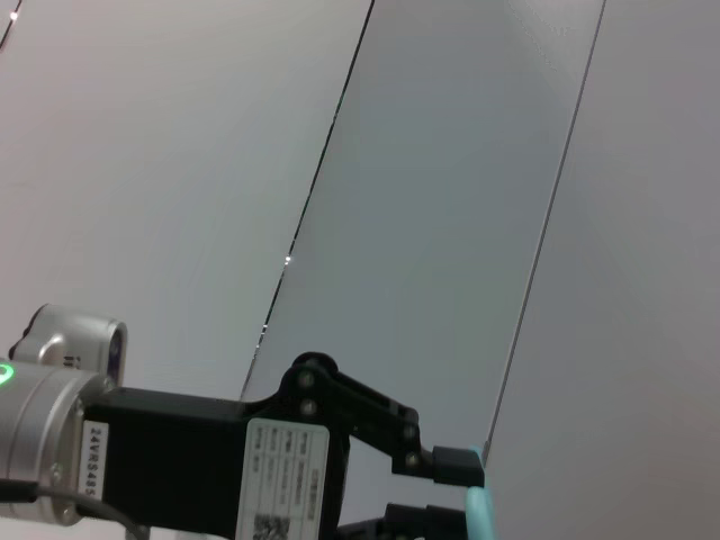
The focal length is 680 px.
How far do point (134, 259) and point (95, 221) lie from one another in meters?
0.06

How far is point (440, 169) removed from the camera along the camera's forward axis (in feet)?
2.52

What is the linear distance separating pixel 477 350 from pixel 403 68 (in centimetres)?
41.8

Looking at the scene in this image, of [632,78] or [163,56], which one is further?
[163,56]

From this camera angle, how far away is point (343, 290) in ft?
2.69

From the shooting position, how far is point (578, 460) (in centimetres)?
54.0

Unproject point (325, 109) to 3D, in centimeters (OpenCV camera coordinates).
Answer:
(-5.8, -22.4, 94.3)

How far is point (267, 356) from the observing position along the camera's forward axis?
0.89 meters

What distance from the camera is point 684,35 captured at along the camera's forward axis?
1.972ft

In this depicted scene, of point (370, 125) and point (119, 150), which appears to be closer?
point (119, 150)

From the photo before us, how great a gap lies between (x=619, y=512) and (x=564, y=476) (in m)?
0.05

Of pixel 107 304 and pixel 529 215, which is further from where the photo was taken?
pixel 107 304

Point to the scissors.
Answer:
(480, 513)

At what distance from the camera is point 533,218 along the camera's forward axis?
65.0 centimetres

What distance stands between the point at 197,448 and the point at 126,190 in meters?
0.58

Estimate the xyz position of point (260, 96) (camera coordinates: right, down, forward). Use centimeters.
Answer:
(-13.7, -22.4, 87.4)

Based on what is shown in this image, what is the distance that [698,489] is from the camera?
473 mm

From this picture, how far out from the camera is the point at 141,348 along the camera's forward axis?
80.6 centimetres
